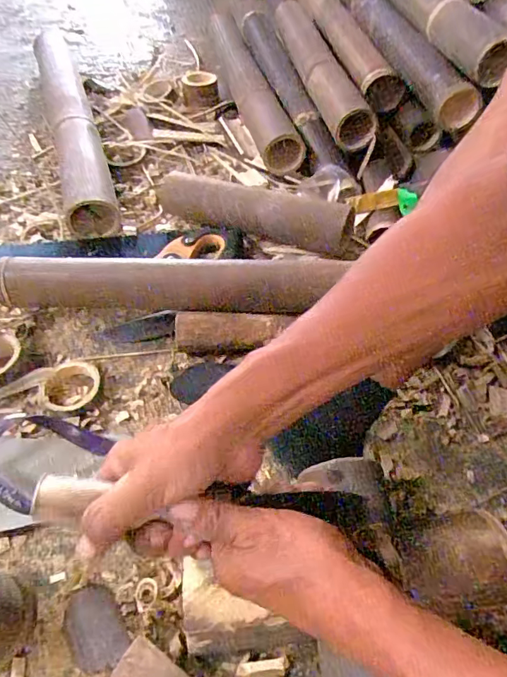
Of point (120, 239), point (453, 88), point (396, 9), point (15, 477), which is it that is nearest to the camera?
point (15, 477)

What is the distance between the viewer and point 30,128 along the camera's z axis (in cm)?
87.3

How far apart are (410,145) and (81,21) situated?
888mm

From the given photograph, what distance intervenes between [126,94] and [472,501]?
0.947 metres

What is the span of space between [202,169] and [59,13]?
0.792m

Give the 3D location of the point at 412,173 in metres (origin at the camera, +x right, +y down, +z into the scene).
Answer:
(0.293, -0.305, 0.870)

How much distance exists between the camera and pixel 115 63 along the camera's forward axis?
1051 mm

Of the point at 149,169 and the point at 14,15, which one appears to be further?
the point at 14,15

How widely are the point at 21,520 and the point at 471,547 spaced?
0.408 metres

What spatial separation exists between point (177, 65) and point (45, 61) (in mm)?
271

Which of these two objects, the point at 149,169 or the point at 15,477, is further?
the point at 149,169

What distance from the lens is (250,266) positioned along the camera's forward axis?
0.565m

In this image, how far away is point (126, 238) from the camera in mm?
685

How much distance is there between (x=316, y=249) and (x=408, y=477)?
13.16 inches

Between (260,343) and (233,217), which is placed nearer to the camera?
(260,343)

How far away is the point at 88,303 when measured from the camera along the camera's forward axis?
60.4cm

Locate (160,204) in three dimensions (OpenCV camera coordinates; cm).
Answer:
(-15.1, -21.9, 76.5)

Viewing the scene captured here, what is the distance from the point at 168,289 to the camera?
586mm

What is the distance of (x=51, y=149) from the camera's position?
0.836 meters

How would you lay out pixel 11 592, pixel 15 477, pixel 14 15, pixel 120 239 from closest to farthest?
pixel 11 592 → pixel 15 477 → pixel 120 239 → pixel 14 15

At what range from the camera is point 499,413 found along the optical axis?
1.826ft

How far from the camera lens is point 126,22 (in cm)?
112.9

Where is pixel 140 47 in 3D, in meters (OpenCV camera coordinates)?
(-0.270, -0.696, 1.112)
